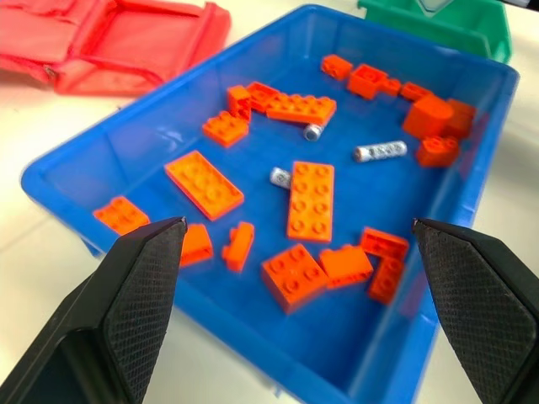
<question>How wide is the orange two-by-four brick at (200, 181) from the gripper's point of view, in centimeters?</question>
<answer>About 3.2 cm</answer>
